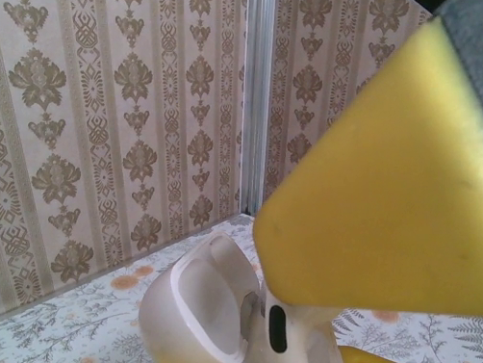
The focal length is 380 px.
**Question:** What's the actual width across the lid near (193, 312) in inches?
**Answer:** 0.8 in

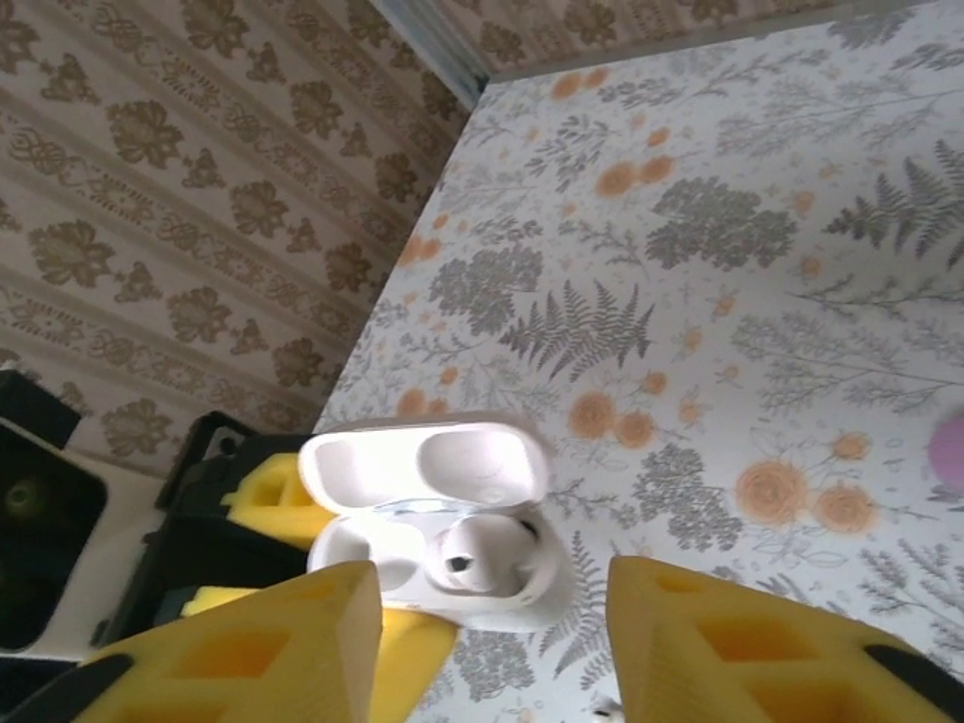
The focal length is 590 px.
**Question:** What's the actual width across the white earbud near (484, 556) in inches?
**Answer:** 0.6 in

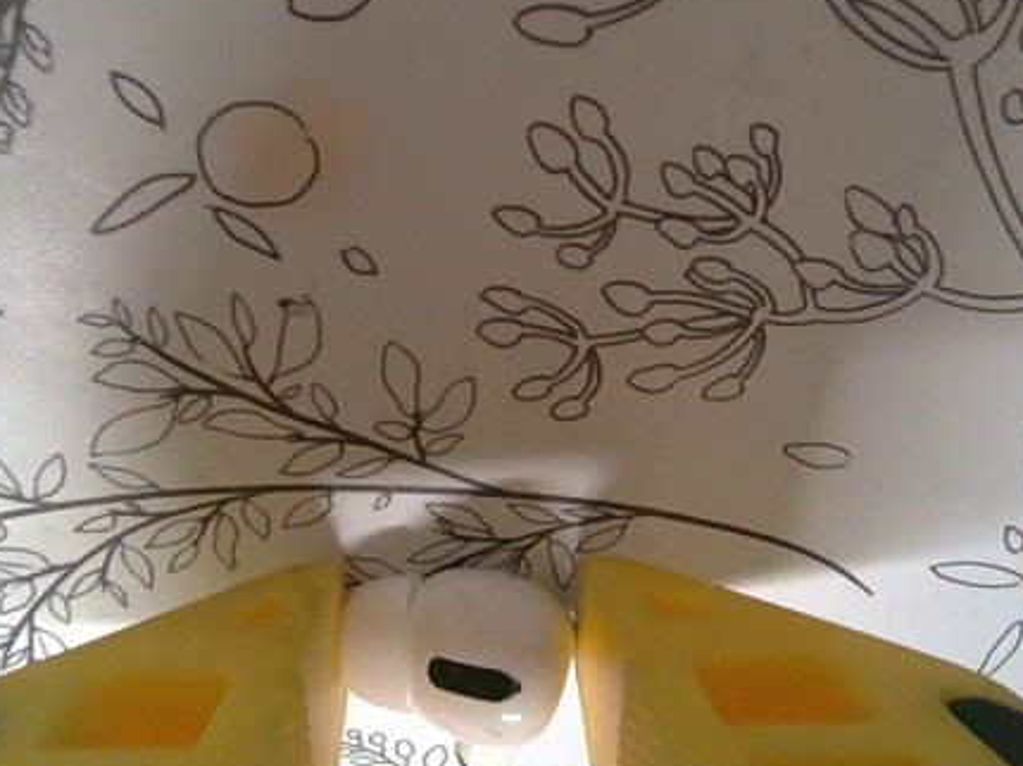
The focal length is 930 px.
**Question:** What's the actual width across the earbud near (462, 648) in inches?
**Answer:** 0.6 in

